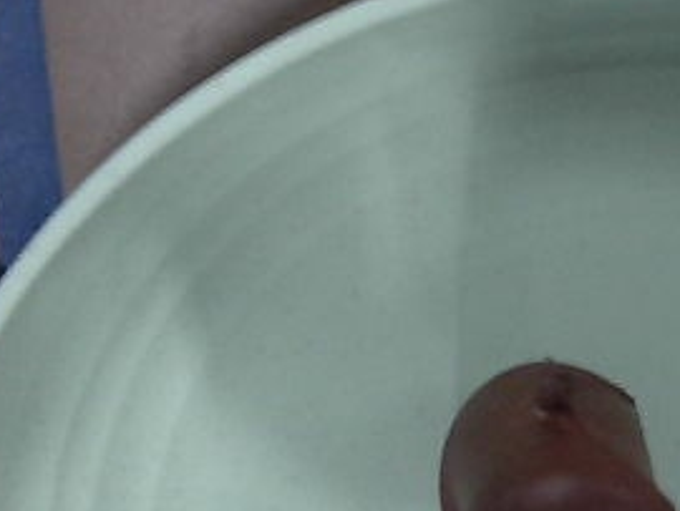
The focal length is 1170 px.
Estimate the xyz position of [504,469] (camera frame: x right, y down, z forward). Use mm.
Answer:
(19, 25, 136)

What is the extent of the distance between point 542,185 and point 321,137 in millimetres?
31

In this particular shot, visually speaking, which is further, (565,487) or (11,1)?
(11,1)

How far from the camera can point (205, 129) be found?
0.445 feet

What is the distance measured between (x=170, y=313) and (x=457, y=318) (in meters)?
0.039

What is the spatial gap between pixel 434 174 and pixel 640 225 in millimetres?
30

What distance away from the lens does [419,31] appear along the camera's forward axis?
0.132 meters

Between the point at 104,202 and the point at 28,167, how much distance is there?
0.032 meters

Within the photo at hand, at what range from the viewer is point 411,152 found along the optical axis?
153 mm

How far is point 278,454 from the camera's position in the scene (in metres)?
0.174

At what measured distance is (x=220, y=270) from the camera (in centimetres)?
15.9

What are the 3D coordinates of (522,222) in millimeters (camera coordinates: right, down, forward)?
(25, -4, 159)

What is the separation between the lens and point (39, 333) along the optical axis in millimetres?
149

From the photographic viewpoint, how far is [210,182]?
146mm

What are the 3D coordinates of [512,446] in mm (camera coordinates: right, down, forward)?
(21, 23, 139)

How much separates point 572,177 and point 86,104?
6.6cm

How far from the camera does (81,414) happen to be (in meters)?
0.164

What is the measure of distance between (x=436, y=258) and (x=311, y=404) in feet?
0.095

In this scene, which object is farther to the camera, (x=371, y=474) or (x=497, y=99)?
(x=371, y=474)

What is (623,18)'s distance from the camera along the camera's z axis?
136 mm

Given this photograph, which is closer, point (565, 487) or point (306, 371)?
point (565, 487)
